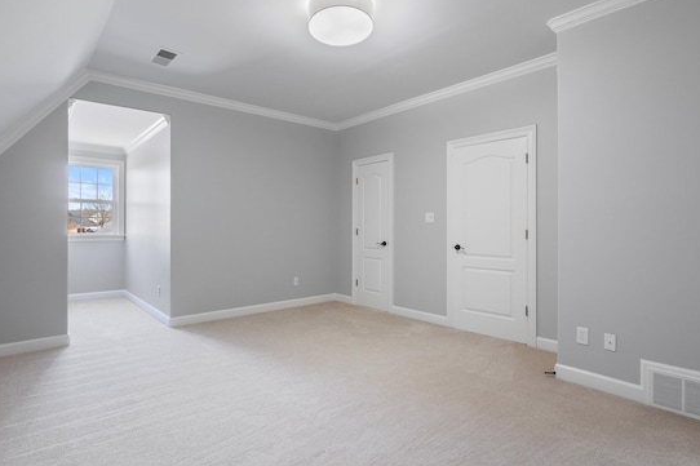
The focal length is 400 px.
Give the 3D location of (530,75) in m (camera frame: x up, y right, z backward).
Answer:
(1.55, 1.76, -3.90)

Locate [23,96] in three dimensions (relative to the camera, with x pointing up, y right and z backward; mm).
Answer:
(991, -2362, -2843)

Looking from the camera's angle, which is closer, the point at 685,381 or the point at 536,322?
the point at 685,381

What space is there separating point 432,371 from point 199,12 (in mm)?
3275

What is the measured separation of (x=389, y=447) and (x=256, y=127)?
434cm

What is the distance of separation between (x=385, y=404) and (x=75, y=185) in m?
6.34

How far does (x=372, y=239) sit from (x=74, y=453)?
4.11m

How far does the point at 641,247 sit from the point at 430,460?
1983 mm

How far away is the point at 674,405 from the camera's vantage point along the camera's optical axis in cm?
254

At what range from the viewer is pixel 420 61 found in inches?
149

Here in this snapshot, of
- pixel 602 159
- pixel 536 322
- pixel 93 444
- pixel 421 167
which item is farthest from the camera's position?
pixel 421 167

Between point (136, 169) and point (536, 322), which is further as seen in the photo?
point (136, 169)

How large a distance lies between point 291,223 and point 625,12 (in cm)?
425

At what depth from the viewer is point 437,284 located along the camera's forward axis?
480 cm

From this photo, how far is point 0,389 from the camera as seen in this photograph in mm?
2854

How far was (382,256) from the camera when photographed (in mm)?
5476

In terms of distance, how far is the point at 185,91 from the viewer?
4.60 meters

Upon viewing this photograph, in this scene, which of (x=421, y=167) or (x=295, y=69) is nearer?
(x=295, y=69)

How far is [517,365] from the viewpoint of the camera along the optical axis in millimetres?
3387

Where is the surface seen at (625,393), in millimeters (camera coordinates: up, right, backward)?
(-1090, 1876, -2751)

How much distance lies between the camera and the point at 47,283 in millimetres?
3814

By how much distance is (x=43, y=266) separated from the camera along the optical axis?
379cm

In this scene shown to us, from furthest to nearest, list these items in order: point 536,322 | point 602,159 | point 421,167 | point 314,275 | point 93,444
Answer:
point 314,275 > point 421,167 > point 536,322 > point 602,159 > point 93,444
